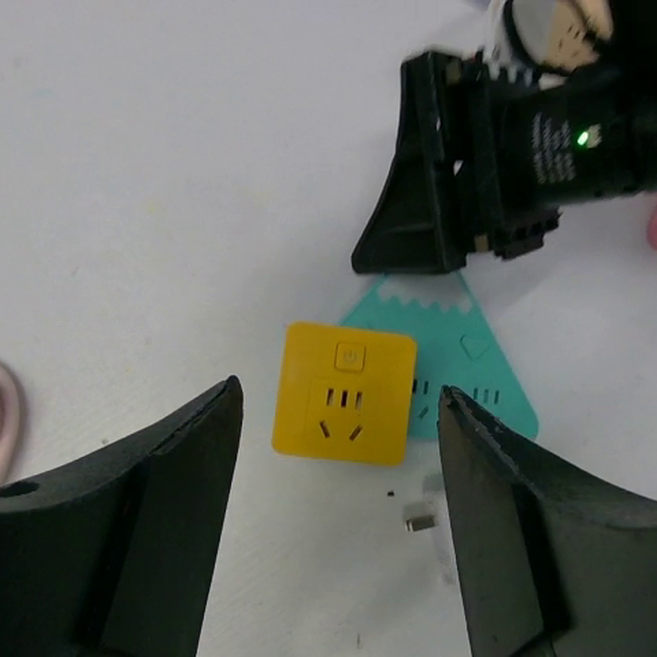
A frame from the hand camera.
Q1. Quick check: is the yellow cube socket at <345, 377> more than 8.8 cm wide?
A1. No

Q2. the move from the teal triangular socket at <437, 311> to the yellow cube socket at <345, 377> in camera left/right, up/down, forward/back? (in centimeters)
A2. left by 5.1, then down by 3.2, then back by 7.3

